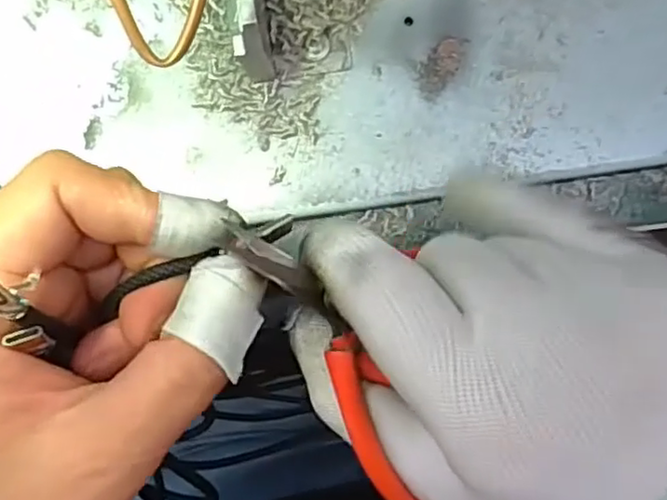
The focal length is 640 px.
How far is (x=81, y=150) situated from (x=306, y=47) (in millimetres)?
101

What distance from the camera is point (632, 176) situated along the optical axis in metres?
0.261

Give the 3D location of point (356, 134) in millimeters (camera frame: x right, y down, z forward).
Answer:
(9, -47, 254)

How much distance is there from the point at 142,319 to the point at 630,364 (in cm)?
11.5

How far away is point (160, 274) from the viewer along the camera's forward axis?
0.165 metres

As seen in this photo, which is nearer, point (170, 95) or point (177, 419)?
point (177, 419)

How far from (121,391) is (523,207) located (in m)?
0.114

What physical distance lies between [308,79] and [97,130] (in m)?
0.089

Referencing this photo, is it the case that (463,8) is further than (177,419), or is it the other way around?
(463,8)

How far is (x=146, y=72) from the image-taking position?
25.9 centimetres

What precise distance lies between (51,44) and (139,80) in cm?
4.1

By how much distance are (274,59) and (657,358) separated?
0.176 metres

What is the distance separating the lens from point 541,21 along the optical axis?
0.824 feet

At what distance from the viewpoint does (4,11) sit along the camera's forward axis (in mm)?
261

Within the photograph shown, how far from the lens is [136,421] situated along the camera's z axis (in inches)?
5.89

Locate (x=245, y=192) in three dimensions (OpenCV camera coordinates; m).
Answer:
(-0.035, -0.024, 0.255)

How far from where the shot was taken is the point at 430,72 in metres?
0.253

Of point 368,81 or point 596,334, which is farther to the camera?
point 368,81

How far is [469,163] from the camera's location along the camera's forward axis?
25.0cm

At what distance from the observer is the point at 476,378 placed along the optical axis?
5.40 inches

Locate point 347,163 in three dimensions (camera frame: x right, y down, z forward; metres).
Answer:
(0.006, -0.035, 0.254)
